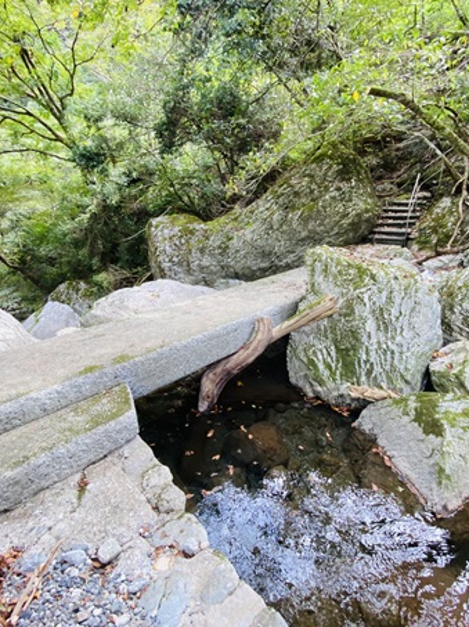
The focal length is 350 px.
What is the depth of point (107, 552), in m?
1.744
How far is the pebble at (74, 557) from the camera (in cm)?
170.5
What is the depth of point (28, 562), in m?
1.678
